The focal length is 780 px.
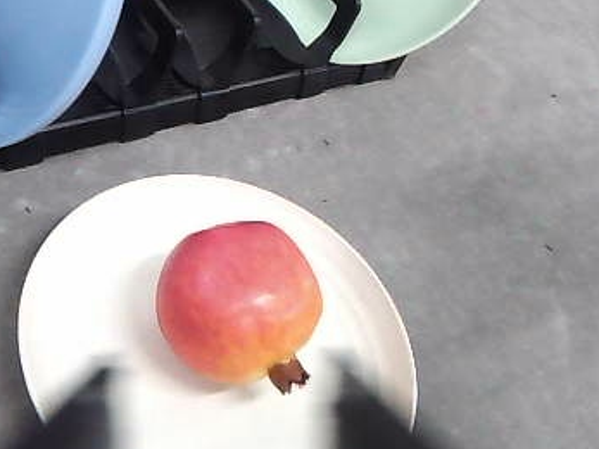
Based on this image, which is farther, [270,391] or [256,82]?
[256,82]

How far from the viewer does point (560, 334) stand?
51.2cm

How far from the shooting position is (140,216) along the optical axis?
1.402ft

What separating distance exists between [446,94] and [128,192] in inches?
12.18

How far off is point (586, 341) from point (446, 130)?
18.1 centimetres

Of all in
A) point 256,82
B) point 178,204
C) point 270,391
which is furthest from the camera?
point 256,82

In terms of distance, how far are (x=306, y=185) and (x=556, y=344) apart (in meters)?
0.181

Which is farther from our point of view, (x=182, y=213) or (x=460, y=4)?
(x=460, y=4)

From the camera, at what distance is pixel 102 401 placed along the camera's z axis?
0.339 ft

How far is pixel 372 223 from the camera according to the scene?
1.680ft

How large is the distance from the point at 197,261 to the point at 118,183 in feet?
0.418

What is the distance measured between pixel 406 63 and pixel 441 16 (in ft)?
0.360

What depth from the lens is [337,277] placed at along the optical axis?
453 millimetres

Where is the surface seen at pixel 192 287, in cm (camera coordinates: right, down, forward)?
(-4.8, 2.8, 34.7)

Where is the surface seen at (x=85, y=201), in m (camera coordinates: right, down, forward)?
(-0.113, -0.012, 0.407)

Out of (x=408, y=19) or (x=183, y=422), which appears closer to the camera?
(x=183, y=422)

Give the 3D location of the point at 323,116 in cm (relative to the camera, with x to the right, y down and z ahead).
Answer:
(1.7, -7.8, 56.3)

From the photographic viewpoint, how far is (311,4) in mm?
571

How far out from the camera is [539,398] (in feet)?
1.549

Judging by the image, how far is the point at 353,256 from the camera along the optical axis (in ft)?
1.496

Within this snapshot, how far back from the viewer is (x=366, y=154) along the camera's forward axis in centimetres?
55.3

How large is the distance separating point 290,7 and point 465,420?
312 mm

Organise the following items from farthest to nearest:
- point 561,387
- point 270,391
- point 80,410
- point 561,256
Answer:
point 561,256, point 561,387, point 270,391, point 80,410
